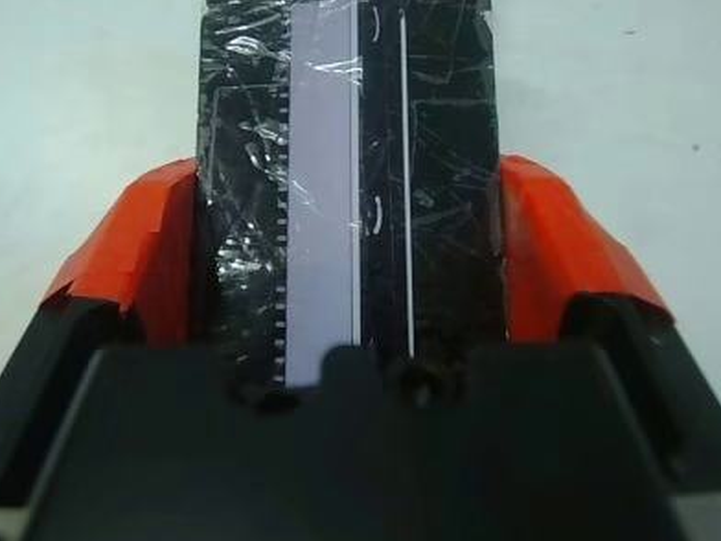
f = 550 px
Depth to the lid @ (348, 92), please.
1) 0.07 metres
2) 0.11 metres
3) 0.30 metres
4) 0.18 metres
-> 2) 0.11 metres
From where this photo was taken, how far away is the spot at (341, 179)?
1) 0.05 metres
2) 0.07 metres
3) 0.11 metres
-> 3) 0.11 metres
Please report the distance between the lens and the spot at (22, 32).
1) 0.25 metres
2) 0.09 metres
3) 0.06 metres
4) 0.15 metres
-> 4) 0.15 metres
Estimate how far from the lens the spot at (468, 63) is.
1) 0.26 metres
2) 0.17 metres
3) 0.12 metres
4) 0.39 metres
-> 3) 0.12 metres
Could you estimate how far the spot at (490, 287) is from the camera?
1) 0.07 metres
2) 0.11 metres
-> 2) 0.11 metres
If you measured straight from the lid @ (348, 92) to the spot at (260, 365) with a ruler, what would you get?
1) 0.03 metres
2) 0.06 metres
3) 0.01 metres
-> 2) 0.06 metres
What distance is the spot at (672, 240) from the camera at?
1) 0.05 metres
2) 0.08 metres
3) 0.16 metres
4) 0.29 metres
-> 3) 0.16 metres
Camera distance of the spot at (260, 365)?
1) 0.11 metres
2) 0.21 metres
-> 1) 0.11 metres
